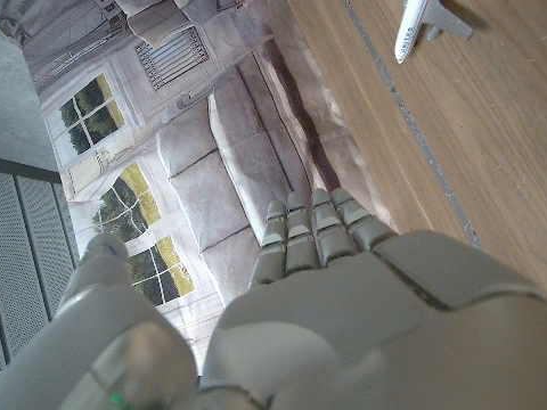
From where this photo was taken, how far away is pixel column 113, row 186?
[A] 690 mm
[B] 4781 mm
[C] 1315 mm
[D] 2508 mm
A
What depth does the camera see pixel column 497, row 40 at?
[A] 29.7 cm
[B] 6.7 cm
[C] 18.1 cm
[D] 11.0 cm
C
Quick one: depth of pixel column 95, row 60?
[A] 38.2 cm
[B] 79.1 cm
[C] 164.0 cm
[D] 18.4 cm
B
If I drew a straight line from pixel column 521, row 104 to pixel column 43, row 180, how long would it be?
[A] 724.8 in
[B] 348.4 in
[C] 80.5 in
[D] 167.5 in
C
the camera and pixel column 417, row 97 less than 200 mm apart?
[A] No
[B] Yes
A
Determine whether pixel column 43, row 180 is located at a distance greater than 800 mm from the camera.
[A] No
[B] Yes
B
